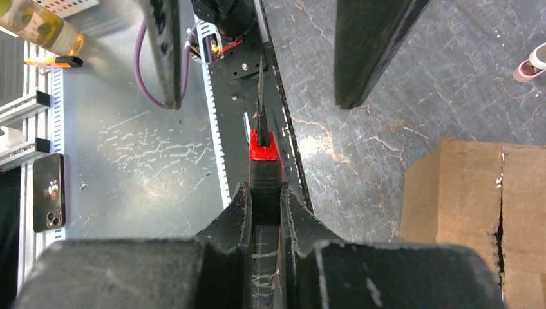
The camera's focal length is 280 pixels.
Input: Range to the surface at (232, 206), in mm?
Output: About 106mm from the camera.
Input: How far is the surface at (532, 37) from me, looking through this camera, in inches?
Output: The depth is 13.7in.
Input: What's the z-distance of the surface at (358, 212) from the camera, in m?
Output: The camera is 0.374m from the surface at (358, 212).
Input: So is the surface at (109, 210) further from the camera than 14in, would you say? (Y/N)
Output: Y.
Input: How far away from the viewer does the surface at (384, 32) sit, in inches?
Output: Around 3.3in.
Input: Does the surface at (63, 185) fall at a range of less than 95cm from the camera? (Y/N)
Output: Y.
